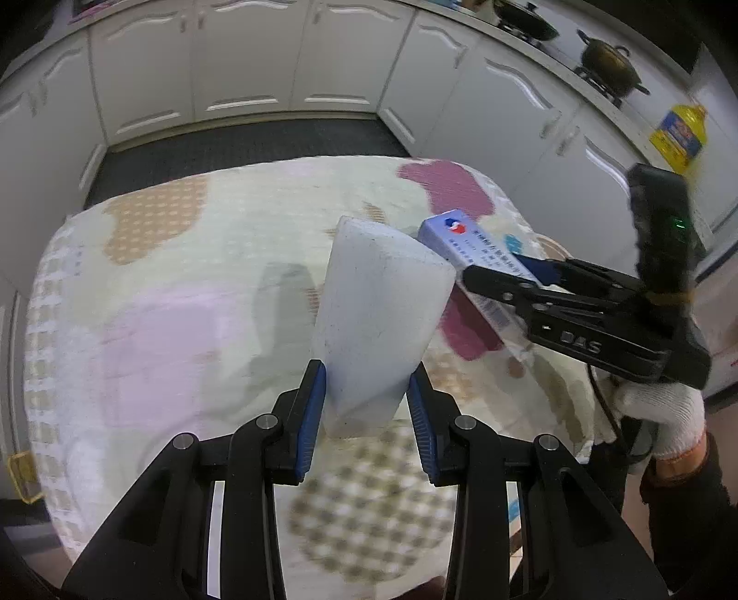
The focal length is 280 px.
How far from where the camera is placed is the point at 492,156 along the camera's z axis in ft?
2.54

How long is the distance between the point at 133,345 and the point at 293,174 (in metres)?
0.22

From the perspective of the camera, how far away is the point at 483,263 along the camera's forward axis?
19.2cm

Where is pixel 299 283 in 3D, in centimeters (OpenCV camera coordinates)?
(-5.0, -1.5, 21.0)

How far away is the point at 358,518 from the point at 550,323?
16.3 centimetres

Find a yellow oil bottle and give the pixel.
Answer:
(678, 134)

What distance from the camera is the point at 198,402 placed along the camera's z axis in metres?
0.15

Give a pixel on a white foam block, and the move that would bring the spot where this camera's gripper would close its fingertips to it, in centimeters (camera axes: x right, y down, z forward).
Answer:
(378,314), offset (0.5, -3.1, -3.6)

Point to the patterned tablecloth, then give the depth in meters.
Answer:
(185, 286), 0.184 meters

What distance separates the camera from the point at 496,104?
67.5 cm

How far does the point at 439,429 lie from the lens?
2.96 inches

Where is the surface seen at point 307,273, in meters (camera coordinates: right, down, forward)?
(-0.045, -0.023, 0.216)

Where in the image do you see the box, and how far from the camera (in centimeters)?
[466, 245], 20.1 centimeters

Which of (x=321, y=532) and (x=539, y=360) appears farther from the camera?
(x=539, y=360)

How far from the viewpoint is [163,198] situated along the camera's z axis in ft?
0.69

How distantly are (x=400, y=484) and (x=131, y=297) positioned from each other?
0.24 meters

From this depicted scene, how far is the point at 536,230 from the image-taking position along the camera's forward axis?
717 mm

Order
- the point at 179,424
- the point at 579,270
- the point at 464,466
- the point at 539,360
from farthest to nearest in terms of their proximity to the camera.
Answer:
the point at 539,360 → the point at 579,270 → the point at 179,424 → the point at 464,466

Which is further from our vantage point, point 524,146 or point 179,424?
point 524,146

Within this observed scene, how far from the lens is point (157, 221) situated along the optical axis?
198 millimetres

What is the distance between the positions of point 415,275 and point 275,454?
6.8cm
